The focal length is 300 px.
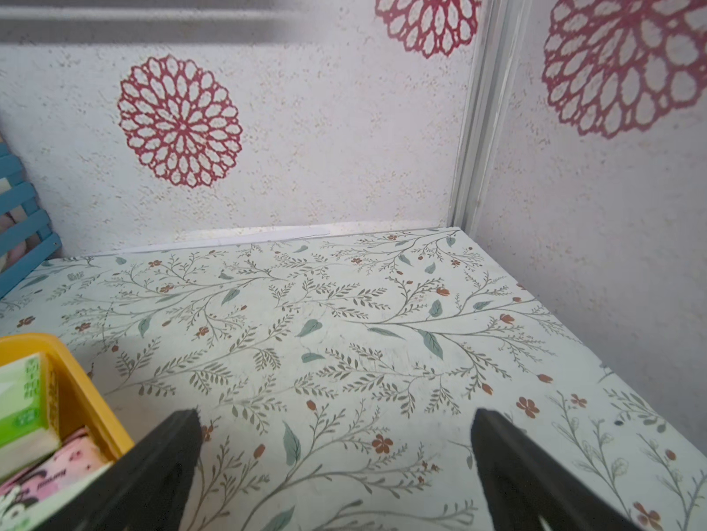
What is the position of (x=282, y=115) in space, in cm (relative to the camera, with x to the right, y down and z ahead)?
(-10.9, -21.4, 44.4)

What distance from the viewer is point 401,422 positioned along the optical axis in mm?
243

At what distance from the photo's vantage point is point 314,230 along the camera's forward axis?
0.54m

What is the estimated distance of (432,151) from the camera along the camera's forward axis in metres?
0.52

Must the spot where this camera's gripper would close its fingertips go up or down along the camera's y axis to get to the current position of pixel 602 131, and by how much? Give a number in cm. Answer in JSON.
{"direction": "up", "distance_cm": 18.1}

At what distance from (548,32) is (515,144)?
12.2 centimetres

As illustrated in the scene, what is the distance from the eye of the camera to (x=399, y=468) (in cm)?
21.5

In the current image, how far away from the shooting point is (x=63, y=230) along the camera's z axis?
45.4cm

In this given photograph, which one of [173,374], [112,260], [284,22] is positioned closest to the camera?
[173,374]

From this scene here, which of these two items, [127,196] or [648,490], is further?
[127,196]

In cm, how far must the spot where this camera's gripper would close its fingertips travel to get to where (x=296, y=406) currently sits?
17.2

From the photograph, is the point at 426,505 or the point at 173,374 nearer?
the point at 426,505

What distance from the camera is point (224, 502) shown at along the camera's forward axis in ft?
0.63

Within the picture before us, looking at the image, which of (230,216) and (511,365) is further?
(230,216)

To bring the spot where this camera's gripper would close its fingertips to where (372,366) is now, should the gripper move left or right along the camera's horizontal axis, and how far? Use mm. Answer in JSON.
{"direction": "right", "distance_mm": 23}

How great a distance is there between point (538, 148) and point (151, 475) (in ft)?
1.58

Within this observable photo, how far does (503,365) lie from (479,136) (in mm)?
343

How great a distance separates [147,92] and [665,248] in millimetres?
617

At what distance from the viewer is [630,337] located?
316 mm

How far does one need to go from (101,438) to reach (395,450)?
21.0 centimetres

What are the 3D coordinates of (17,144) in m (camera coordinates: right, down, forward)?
(-0.480, -0.161, 0.389)

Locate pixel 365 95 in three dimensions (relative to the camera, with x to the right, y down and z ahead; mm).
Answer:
(17, -243, 454)

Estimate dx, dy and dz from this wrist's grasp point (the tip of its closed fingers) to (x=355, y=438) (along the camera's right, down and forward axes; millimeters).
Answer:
(6, 74, 135)

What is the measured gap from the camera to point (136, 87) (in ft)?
1.28

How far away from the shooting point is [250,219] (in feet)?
1.68

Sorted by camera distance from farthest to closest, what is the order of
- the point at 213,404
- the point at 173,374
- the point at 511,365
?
the point at 511,365 > the point at 173,374 > the point at 213,404

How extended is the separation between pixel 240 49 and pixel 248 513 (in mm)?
481
